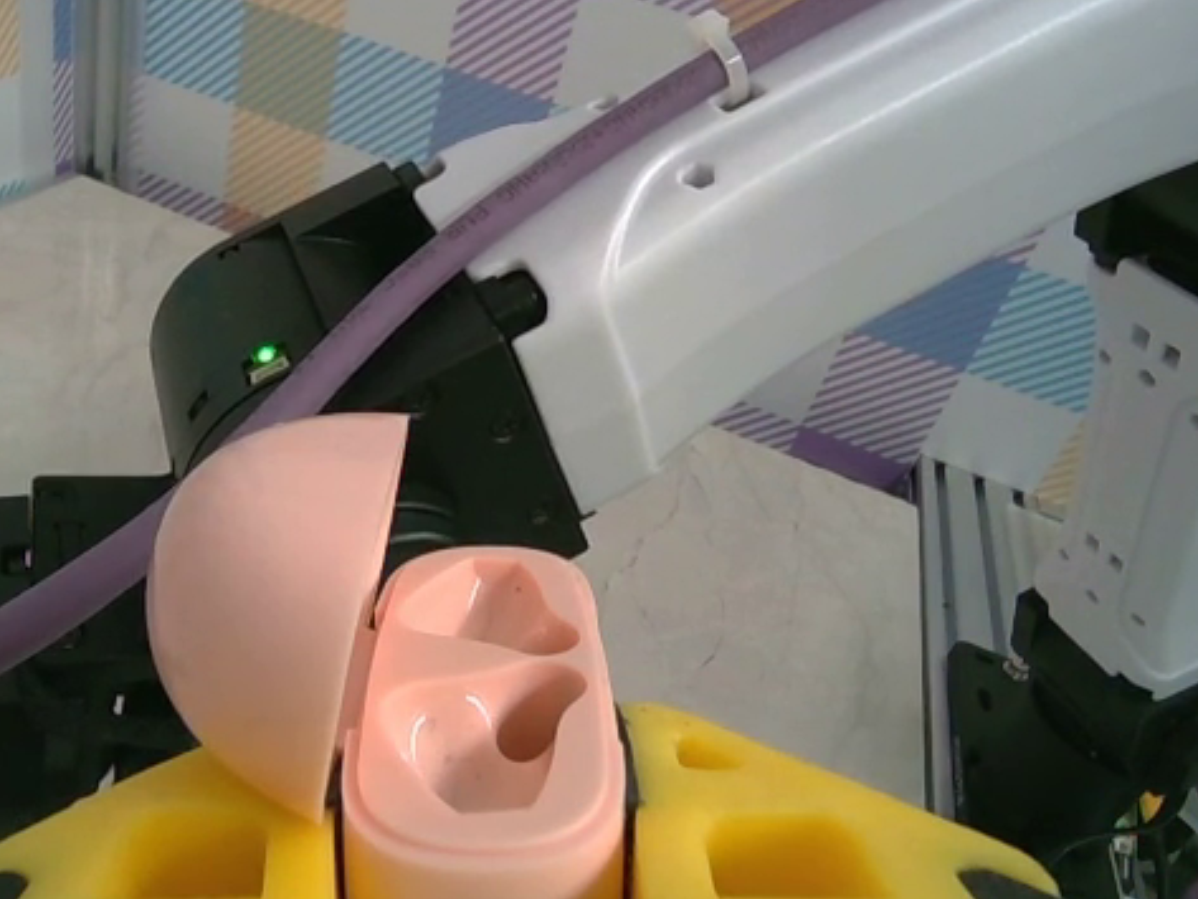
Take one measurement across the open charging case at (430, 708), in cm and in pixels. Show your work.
Real span ≈ 3.1 cm
Endpoints: (283, 806), (594, 601)
Span in pixels = sqrt((594 - 283)^2 + (806 - 601)^2) = 372 px
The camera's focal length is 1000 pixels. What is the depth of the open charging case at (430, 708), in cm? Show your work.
Depth = focal length * real span / span in pixels = 1000 * 3.1 / 372 = 8.3 cm
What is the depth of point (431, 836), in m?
0.065
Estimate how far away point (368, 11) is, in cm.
76.0
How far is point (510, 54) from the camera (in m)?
0.737
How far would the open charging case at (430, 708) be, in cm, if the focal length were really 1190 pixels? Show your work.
Depth = focal length * real span / span in pixels = 1190 * 3.1 / 372 = 9.9 cm
